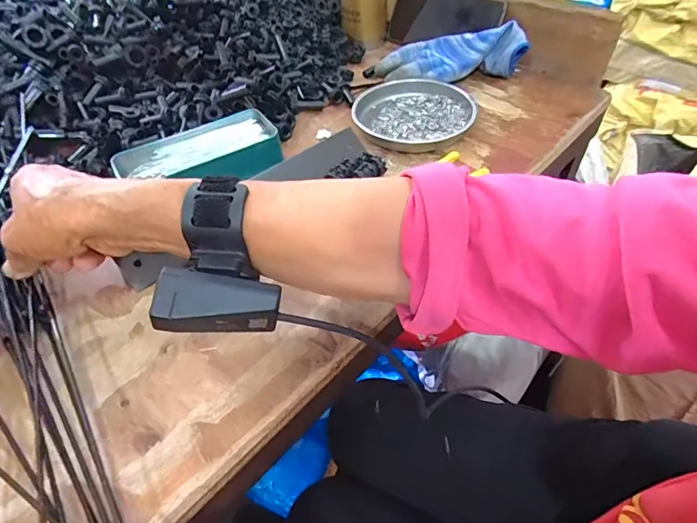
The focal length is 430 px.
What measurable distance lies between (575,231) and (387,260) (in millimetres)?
93

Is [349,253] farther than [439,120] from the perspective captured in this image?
No

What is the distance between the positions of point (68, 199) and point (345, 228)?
164 millimetres

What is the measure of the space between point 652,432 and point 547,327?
0.785 feet

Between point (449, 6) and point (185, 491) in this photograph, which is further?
point (449, 6)

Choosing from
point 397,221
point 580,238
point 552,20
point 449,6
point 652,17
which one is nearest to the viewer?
point 580,238

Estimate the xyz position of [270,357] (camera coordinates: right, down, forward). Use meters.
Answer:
(-0.054, 0.067, 0.301)

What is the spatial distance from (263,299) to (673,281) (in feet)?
0.64

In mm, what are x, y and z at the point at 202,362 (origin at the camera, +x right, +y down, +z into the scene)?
(-102, 71, 302)

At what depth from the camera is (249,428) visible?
0.27 m

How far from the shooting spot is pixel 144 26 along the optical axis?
51.7cm

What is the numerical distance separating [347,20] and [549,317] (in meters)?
0.54

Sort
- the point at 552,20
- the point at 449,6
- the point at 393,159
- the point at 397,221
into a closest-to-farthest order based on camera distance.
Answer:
the point at 397,221, the point at 393,159, the point at 552,20, the point at 449,6

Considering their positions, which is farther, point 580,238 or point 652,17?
point 652,17

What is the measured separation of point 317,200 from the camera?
24.2 centimetres

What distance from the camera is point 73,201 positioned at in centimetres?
24.9

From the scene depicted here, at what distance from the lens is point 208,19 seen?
57.3 centimetres

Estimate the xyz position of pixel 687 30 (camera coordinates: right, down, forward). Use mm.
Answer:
(1009, -688, 1280)

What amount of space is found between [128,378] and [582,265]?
0.28 metres

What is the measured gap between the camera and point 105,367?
0.30 metres

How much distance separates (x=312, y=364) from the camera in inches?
11.52

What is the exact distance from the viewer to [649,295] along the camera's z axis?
0.18 metres

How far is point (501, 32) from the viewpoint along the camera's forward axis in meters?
0.51
